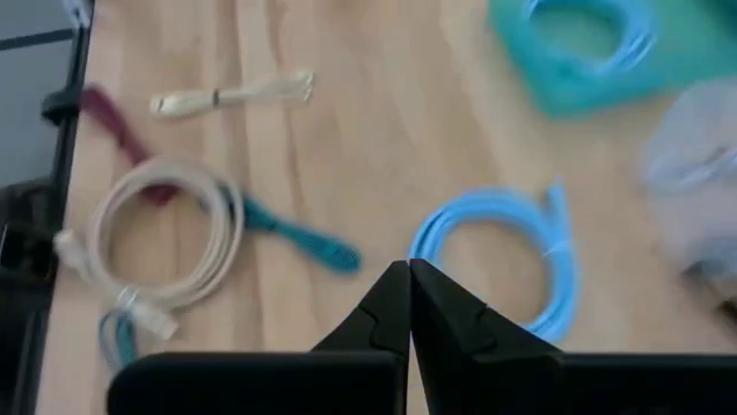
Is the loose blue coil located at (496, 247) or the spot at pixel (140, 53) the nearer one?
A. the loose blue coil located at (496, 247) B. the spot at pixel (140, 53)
A. the loose blue coil located at (496, 247)
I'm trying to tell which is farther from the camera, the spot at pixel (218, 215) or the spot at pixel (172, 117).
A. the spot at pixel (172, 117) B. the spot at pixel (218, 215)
A. the spot at pixel (172, 117)
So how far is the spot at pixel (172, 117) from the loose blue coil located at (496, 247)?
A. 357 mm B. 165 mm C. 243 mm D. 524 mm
A. 357 mm
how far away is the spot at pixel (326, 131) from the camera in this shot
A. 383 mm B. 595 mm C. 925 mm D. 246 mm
A. 383 mm
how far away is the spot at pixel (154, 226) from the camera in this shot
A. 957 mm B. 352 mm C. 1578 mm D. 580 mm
B. 352 mm
